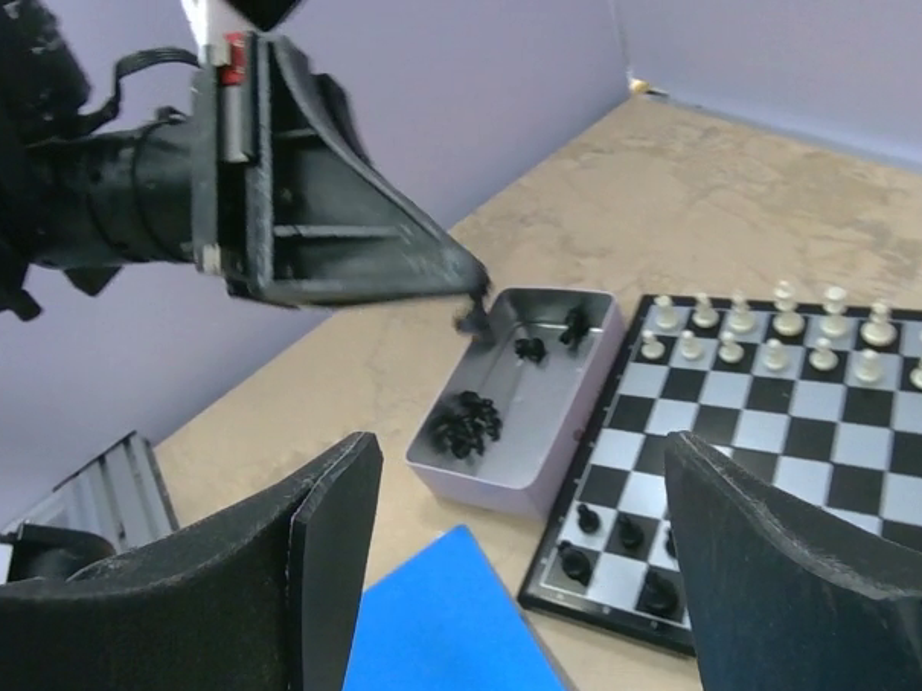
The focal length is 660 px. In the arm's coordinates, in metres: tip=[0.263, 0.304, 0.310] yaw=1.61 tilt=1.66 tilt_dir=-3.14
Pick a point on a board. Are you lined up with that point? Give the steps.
Board: pixel (907, 458)
Where the gripper would land, going straight down: below the picture
Gap right in the picture ≈ 0.157 m
Gap up in the picture ≈ 0.155 m
Picture right, in the arm's axes = (cos(yaw), sin(yaw)) = (cos(1.61), sin(1.61)) = (-0.039, 0.999)
Picture up, in the arm's axes = (-sin(yaw), cos(yaw)) = (-0.999, -0.039)
Move = gap right × picture right + gap up × picture up = 0.157 × (-0.039, 0.999) + 0.155 × (-0.999, -0.039) = (-0.161, 0.151) m
Goal = tip + move = (0.263, 0.304) + (-0.161, 0.151) = (0.102, 0.455) m
Distance to move = √((-0.161)² + 0.151²) = 0.221 m
Lined up (within 0.02 m)? 0.221 ≥ 0.02, so no
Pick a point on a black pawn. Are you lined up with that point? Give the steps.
Black pawn: pixel (589, 519)
Where the gripper would land, going straight down: below the picture
Gap right in the picture ≈ -0.046 m
Gap up in the picture ≈ 0.150 m
Picture right, in the arm's axes = (cos(yaw), sin(yaw)) = (cos(1.61), sin(1.61)) = (-0.039, 0.999)
Picture up, in the arm's axes = (-sin(yaw), cos(yaw)) = (-0.999, -0.039)
Move = gap right × picture right + gap up × picture up = -0.046 × (-0.039, 0.999) + 0.150 × (-0.999, -0.039) = (-0.148, -0.052) m
Goal = tip + move = (0.263, 0.304) + (-0.148, -0.052) = (0.115, 0.252) m
Distance to move = √((-0.148)² + (-0.052)²) = 0.157 m
Lined up (within 0.02 m)? 0.157 ≥ 0.02, so no
